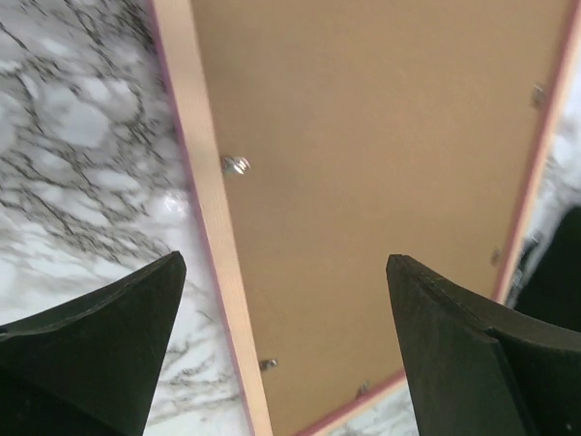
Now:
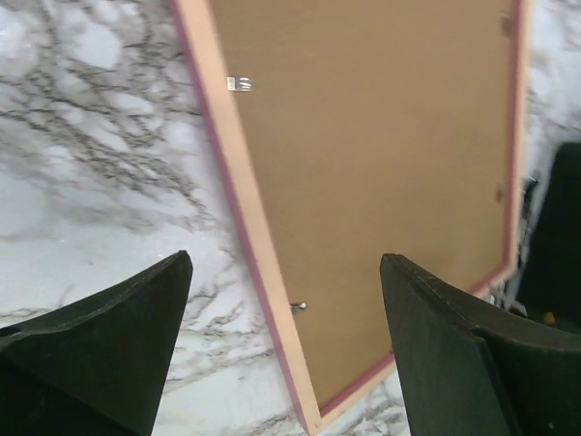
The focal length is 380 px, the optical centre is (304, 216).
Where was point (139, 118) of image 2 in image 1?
[122, 194]
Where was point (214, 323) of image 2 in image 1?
[181, 374]
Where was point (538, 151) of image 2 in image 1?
[546, 213]
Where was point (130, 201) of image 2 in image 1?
[106, 271]
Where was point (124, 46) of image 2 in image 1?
[112, 124]
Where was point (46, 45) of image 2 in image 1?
[26, 125]
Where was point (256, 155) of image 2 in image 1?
[243, 231]
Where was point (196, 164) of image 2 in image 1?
[179, 236]
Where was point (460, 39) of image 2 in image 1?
[485, 111]
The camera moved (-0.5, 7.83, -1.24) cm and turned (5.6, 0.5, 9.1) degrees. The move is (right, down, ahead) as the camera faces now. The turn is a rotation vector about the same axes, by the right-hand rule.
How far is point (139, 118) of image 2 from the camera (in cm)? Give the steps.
Match in image 1: (122, 194)
Lens distortion: small
Corrected for the turn = (122, 194) rotated by (-5.6, -0.5, -9.1) degrees = (119, 261)
Disparity in y = 261 - 118 = 143 px
Pixels from centre = 261 - 216 = 45 px
Depth = (focal length * move down - pixels from centre * move ahead) / disparity = (380 * 7.83 - 45 * (-1.24)) / 143 = (2975.4 - (-55.8)) / 143 = 3031.2 / 143 = 21.2 cm
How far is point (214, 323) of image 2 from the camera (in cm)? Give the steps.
Match in image 1: (181, 374)
Lens distortion: small
Corrected for the turn = (181, 374) rotated by (-5.6, -0.5, -9.1) degrees = (202, 439)
Disparity in y = 439 - 323 = 116 px
Pixels from centre = 439 - 216 = 223 px
Depth = (focal length * move down - pixels from centre * move ahead) / disparity = (380 * 7.83 - 223 * (-1.24)) / 116 = (2975.4 - (-276.52)) / 116 = 3251.92 / 116 = 28.0 cm
